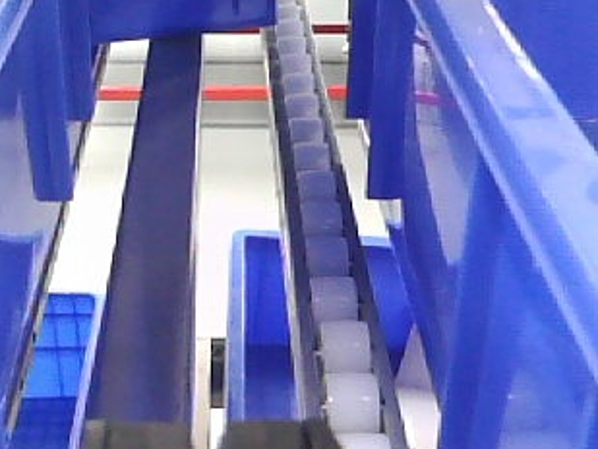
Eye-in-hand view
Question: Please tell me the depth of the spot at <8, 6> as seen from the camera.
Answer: 31.2cm

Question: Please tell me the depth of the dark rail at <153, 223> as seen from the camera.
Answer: 48.2cm

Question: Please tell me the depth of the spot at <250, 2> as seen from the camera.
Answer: 66.8cm

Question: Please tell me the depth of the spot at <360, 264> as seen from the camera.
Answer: 49.3cm

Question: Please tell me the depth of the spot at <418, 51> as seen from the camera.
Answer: 39.4cm

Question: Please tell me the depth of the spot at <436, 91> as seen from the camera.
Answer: 35.9cm

